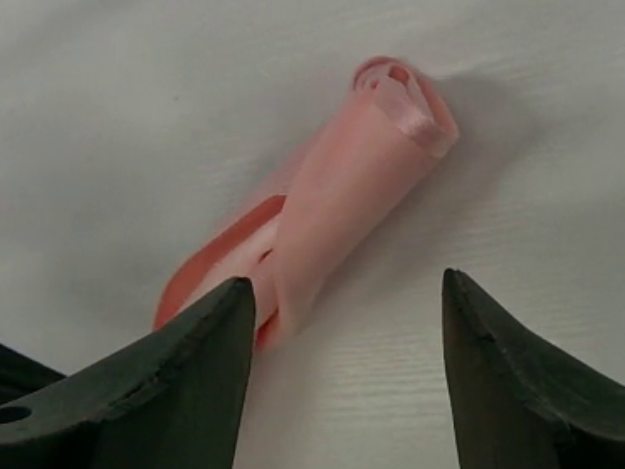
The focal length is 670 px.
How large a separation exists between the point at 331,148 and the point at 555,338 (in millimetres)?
109

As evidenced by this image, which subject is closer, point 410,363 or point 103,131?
point 410,363

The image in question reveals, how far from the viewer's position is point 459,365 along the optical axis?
4.67 inches

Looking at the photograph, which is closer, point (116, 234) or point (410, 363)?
point (410, 363)

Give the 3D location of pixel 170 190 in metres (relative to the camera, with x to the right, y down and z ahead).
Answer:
(-0.066, -0.021, 0.316)

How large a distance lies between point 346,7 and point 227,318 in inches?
6.90

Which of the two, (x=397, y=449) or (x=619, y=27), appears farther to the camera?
(x=397, y=449)

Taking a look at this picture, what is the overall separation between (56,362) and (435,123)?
0.259 meters

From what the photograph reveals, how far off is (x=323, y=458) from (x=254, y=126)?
0.149m

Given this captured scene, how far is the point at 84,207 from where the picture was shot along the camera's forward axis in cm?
34.3

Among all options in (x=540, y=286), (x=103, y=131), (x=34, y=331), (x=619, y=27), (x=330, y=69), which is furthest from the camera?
(x=34, y=331)

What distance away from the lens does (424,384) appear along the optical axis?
0.272m

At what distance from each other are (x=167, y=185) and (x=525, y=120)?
0.167 metres

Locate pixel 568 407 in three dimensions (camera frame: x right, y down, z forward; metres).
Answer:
(0.029, 0.020, 0.074)

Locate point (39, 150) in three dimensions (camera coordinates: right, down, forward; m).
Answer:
(-0.140, -0.043, 0.351)

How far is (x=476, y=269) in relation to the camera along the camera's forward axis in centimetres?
25.3

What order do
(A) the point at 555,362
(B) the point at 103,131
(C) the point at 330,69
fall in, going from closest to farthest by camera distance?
(A) the point at 555,362
(C) the point at 330,69
(B) the point at 103,131

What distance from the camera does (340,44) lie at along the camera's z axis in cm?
26.4

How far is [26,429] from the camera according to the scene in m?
0.070

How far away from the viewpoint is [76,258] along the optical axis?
0.351 m

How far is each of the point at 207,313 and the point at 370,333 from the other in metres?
0.169

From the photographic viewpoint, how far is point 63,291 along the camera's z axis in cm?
36.0

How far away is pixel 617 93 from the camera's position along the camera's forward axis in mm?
219
